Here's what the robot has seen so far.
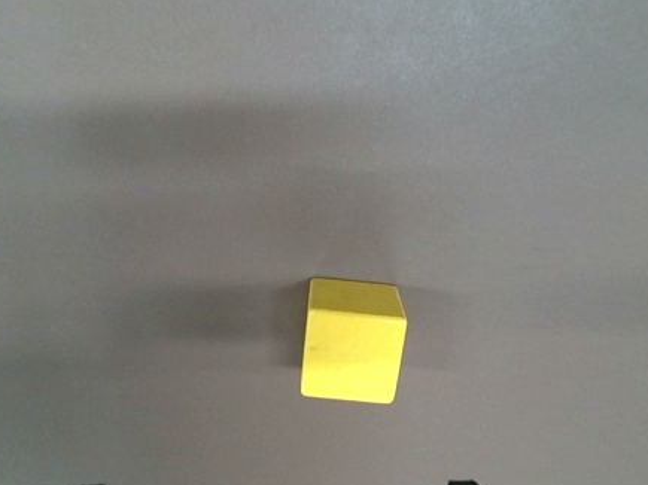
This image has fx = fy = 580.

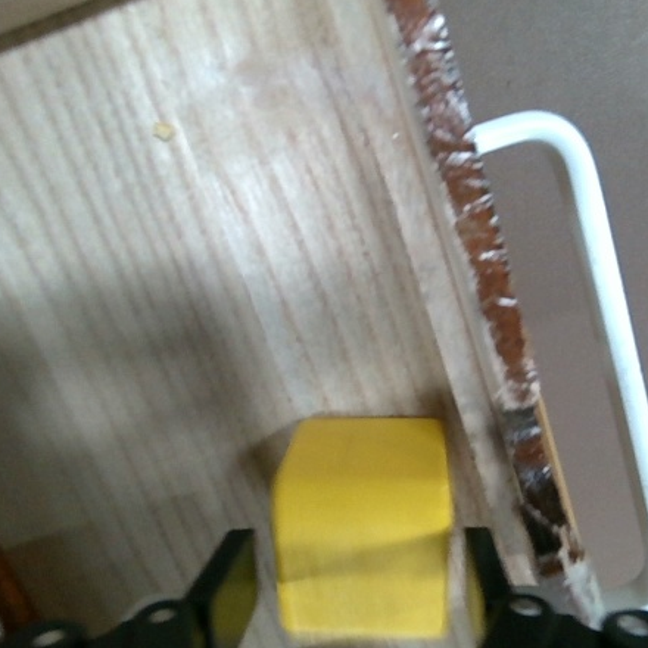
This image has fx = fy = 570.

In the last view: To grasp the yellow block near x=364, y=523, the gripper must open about 48 mm.
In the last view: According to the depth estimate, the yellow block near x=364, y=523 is 148 mm from the camera.
